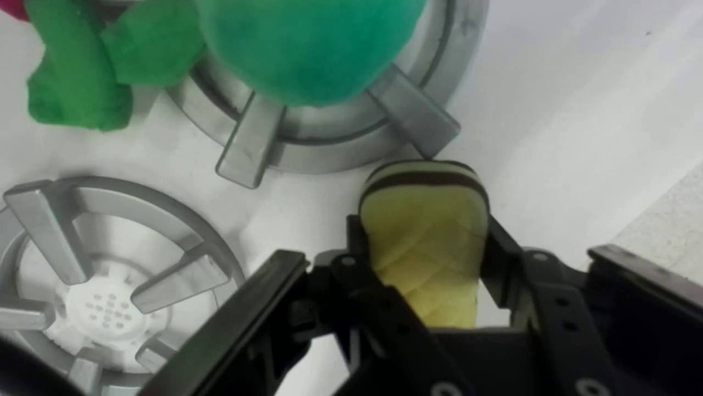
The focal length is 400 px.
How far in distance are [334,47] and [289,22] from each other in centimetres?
1.4

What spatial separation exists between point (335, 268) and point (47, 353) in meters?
0.200

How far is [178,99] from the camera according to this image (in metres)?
0.160

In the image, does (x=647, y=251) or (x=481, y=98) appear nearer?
(x=481, y=98)

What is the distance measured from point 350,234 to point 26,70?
0.147 metres

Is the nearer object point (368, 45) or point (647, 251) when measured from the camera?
point (368, 45)

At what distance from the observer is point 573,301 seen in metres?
0.098

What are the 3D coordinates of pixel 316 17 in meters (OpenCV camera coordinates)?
(-0.009, -0.047, 0.105)

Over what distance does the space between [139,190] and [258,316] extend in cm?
10.9

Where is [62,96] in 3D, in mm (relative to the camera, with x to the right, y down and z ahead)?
(-101, -36, 140)

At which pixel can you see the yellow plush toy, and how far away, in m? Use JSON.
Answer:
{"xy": [428, 258], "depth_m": 0.143}

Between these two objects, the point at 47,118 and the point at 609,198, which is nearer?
the point at 47,118

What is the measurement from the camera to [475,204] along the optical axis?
0.142 metres

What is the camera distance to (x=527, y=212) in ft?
0.600

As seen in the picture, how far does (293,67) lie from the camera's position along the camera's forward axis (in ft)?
0.364

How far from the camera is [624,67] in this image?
15.9cm

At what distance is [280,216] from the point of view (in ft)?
0.612

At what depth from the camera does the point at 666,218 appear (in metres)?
0.183
